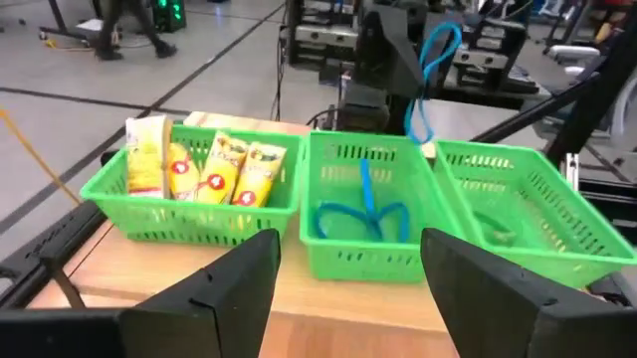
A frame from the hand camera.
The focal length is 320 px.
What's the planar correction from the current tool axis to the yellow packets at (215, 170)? 98 millimetres left; 26 millimetres down
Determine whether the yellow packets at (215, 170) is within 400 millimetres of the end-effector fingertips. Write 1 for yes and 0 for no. 1
